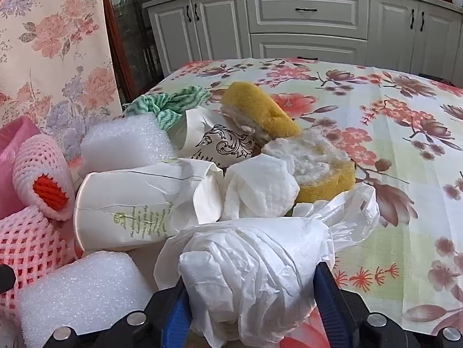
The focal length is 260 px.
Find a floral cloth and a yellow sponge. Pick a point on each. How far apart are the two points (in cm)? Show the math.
Floral cloth: pixel (458, 189), depth ≈ 19.0 cm
Yellow sponge: pixel (246, 103), depth ≈ 19.7 cm
Offset in the image plane ≈ 20.6 cm
Depth offset = 19.7 - 19.0 = 0.7 cm
Straight-line distance = sqrt(offset in the image plane^2 + depth offset^2) = sqrt(20.6^2 + 0.7^2) = 20.6 cm
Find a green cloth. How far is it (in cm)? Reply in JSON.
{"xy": [168, 108], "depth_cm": 18.4}
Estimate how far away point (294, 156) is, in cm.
19.1
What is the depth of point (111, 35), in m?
1.391
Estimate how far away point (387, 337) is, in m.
0.064
